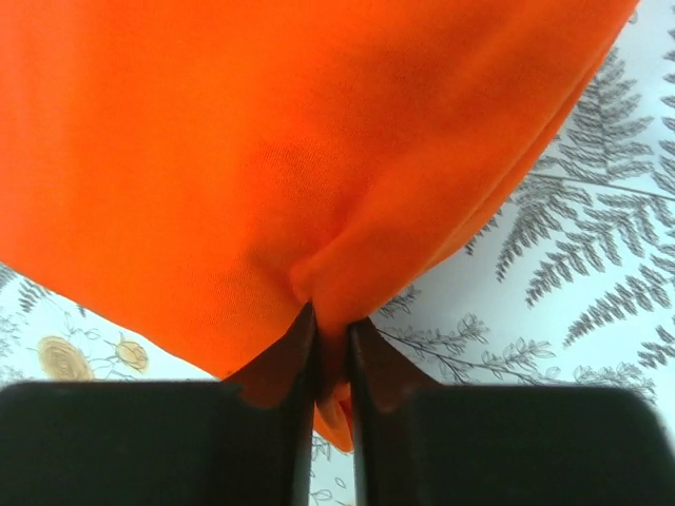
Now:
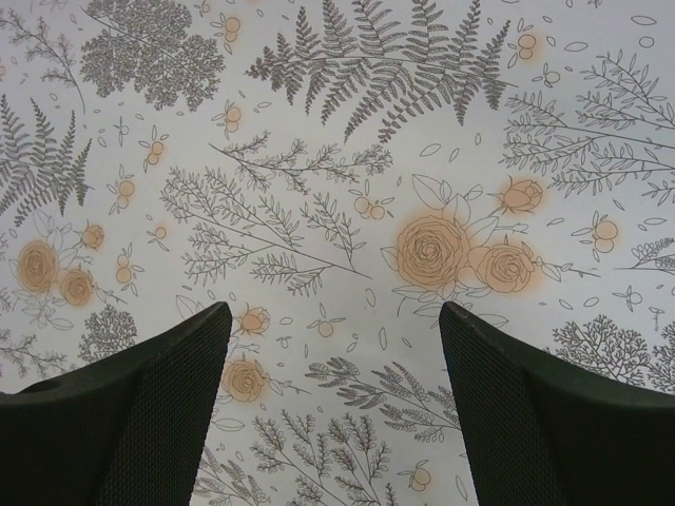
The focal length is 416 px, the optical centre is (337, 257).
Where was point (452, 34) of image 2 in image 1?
out of view
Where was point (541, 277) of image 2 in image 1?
out of view
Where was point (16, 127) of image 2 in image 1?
out of view
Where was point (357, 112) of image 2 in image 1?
[606, 301]
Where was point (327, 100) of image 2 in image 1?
[547, 264]
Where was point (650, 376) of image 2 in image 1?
out of view
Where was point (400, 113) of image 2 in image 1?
out of view
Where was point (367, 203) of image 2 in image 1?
hidden
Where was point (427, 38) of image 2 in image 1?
out of view
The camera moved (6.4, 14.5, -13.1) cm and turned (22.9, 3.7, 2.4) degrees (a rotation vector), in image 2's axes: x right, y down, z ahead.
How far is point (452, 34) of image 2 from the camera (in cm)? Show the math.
Same point in image 1: out of view, so can't triangulate
Depth ≈ 23.2 cm
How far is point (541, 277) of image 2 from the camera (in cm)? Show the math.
Same point in image 1: out of view, so can't triangulate
Depth ≈ 21.8 cm
